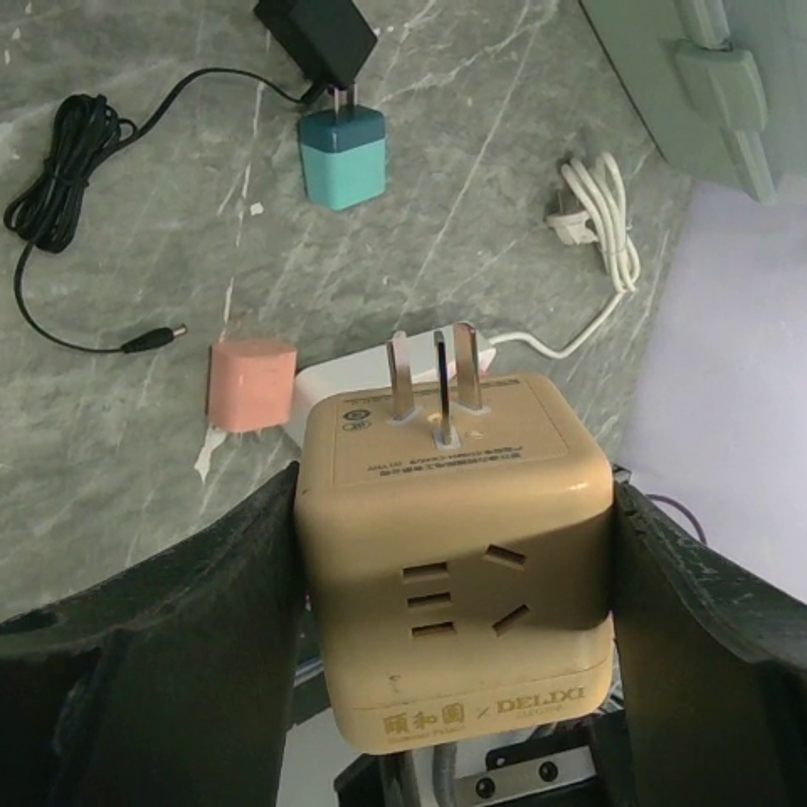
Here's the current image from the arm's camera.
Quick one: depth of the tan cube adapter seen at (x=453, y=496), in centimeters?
Estimated at 12.2 centimeters.
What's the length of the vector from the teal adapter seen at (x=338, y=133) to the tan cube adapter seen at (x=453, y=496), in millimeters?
It's about 296 millimeters.
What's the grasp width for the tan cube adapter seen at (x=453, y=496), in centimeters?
About 5.3 centimeters.
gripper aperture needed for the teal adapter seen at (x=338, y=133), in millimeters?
Approximately 43 millimeters.
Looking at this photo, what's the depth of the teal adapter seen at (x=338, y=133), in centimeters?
Estimated at 36.4 centimeters.
